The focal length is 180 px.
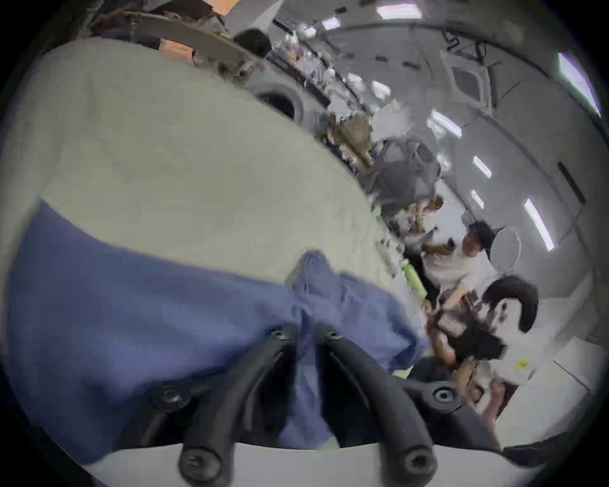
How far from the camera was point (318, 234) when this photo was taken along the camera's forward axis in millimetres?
290

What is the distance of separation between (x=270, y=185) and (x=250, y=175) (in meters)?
0.037

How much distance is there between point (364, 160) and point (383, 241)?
129.4 centimetres

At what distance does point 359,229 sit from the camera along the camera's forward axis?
0.486 metres

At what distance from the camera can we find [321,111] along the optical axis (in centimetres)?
109.6

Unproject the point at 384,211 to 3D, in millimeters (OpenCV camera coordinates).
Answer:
(592, -243, 1246)

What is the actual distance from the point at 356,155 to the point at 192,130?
1569 millimetres

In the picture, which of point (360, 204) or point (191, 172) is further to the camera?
point (360, 204)

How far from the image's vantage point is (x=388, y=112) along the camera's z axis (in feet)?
16.370

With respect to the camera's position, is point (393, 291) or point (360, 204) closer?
point (393, 291)

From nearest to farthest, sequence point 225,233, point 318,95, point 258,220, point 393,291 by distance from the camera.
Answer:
point 225,233 → point 258,220 → point 393,291 → point 318,95

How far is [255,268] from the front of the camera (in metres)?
0.159

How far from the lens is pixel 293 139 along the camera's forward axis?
556mm

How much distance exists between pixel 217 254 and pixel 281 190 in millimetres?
173

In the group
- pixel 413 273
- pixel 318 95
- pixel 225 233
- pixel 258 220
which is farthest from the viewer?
pixel 318 95

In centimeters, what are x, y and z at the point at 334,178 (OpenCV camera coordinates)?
(11.0, -24.3, 63.9)

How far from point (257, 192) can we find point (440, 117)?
19.834 ft

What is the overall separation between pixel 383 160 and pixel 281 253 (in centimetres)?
128.3

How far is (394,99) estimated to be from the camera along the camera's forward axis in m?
4.896

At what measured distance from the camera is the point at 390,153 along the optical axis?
1.094 metres

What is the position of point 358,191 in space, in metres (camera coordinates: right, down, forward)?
(0.303, -0.298, 0.955)

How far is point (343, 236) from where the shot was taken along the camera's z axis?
0.371m

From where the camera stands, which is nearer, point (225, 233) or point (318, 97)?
point (225, 233)
